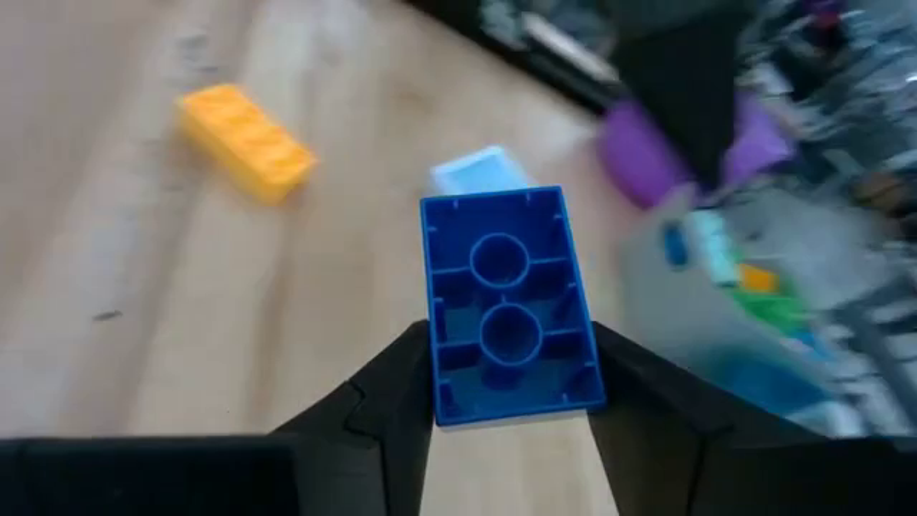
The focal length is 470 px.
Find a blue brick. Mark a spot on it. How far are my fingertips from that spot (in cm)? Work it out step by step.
Where the fingertips would meet: pixel (506, 338), depth ≈ 10.9 cm
Blue brick: pixel (505, 304), depth ≈ 9.2 cm
Forward = object depth - fingertip depth = 9.2 - 10.9 = -1.7 cm
Right of the fingertips ≈ -0.2 cm
Down from the fingertips ≈ -1.0 cm
Distance = √(forward² + right² + down²) = √((-1.7)² + (-0.2)² + (-1.0)²) = 2.0 cm
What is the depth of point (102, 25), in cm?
24.5
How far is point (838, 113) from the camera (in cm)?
349.6
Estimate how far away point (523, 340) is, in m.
0.095
